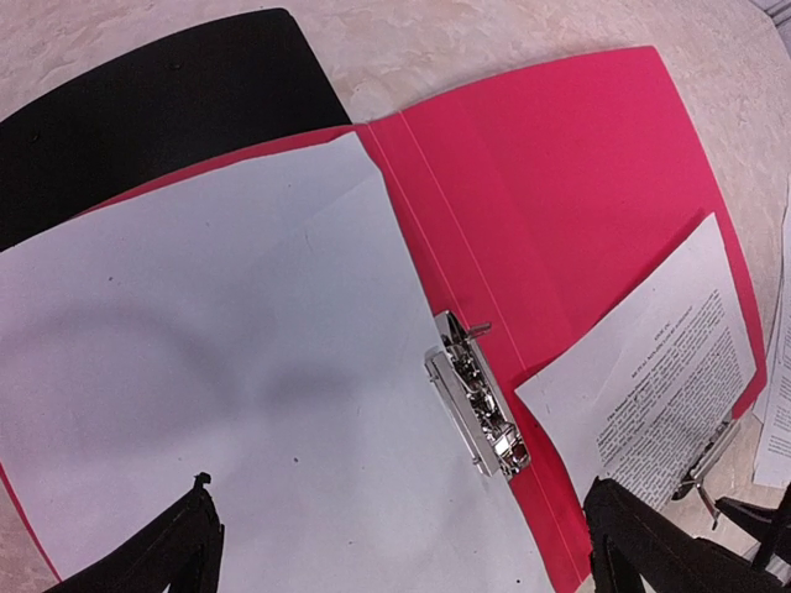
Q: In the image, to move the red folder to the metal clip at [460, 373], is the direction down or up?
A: down
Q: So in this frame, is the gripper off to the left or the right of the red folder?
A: left
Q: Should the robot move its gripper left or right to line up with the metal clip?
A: right
